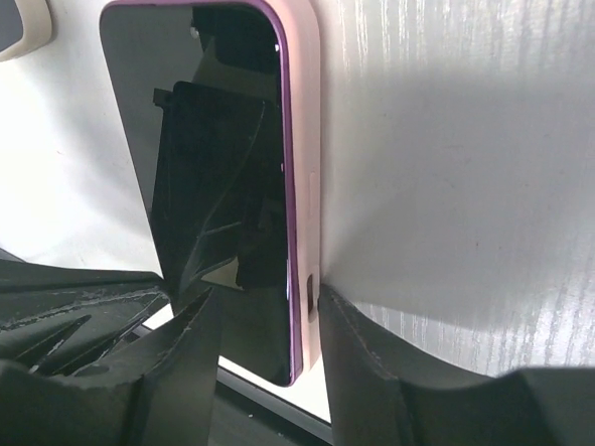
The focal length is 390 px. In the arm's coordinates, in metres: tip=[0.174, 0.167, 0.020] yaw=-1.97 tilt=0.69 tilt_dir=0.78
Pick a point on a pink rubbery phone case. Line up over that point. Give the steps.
Pink rubbery phone case: at (291, 17)
Going straight down, the gripper lands at: (270, 293)
Gap right in the picture ≈ 0.007 m
Gap up in the picture ≈ 0.092 m
Picture right, in the arm's axes = (cos(yaw), sin(yaw)) = (cos(-1.97), sin(-1.97)) = (-0.389, -0.921)
Picture up, in the arm's axes = (-sin(yaw), cos(yaw)) = (0.921, -0.389)
Move = gap right * picture right + gap up * picture up = 0.007 * (-0.389, -0.921) + 0.092 * (0.921, -0.389) = (0.082, -0.042) m
New position = tip + move = (0.174, 0.167) + (0.082, -0.042) = (0.256, 0.125) m
Length of the move = sqrt(0.082^2 + (-0.042)^2) = 0.092 m
Lined up before moving (within 0.02 m)? 0.092 >= 0.02, so no
